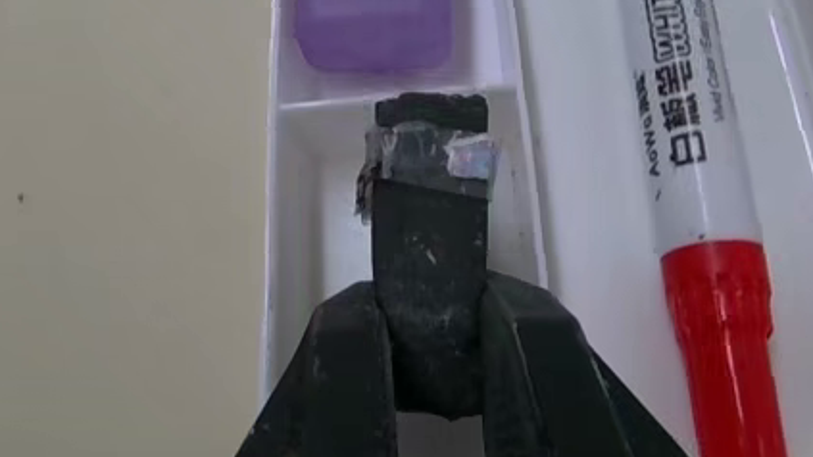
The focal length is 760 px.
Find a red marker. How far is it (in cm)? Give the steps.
Pixel: (715, 271)
Endpoints: (642, 140), (734, 122)
Size in the image = √((734 - 642)² + (140 - 122)²) = 94 px
True size ≈ 1.3 cm
Depth = focal length · true size / size in the image = 760 · 1.3 / 94 = 10.5 cm
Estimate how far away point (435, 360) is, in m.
0.089
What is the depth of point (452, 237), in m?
0.098
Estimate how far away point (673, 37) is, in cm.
11.6
